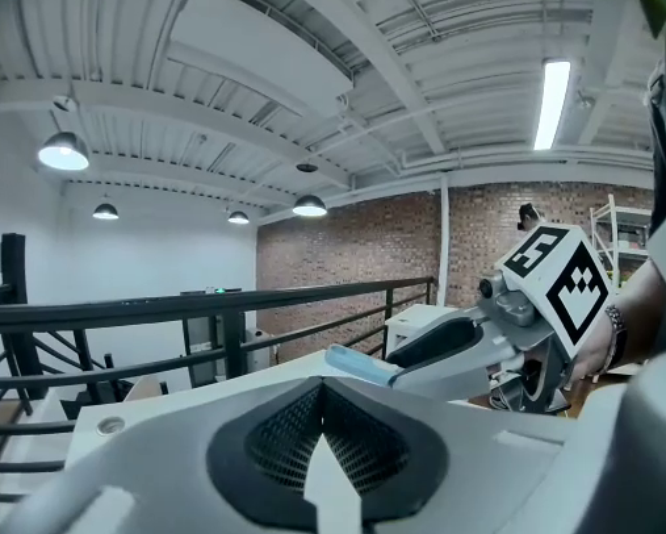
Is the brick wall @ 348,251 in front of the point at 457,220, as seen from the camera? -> no
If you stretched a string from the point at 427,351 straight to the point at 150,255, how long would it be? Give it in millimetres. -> ~5741 mm
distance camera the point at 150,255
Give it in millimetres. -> ~3727 mm
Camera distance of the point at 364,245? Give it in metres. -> ~3.668 m
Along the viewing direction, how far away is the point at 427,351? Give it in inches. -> ~7.0 in
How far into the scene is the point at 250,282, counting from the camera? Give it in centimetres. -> ~598.2 cm
